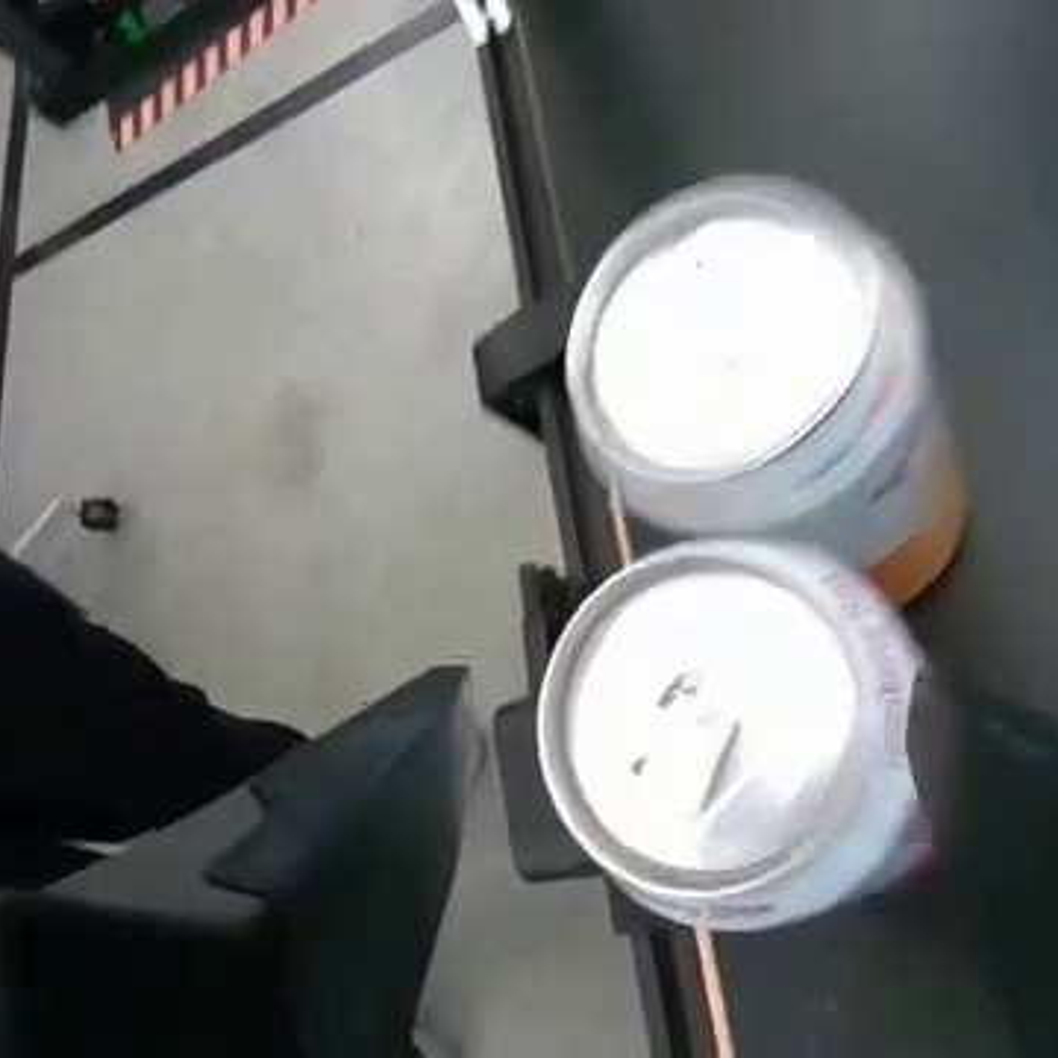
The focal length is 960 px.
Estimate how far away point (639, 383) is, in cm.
17.1
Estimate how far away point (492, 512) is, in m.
1.41
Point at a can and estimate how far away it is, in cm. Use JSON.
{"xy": [736, 677], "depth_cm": 15.1}
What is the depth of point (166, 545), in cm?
172.3
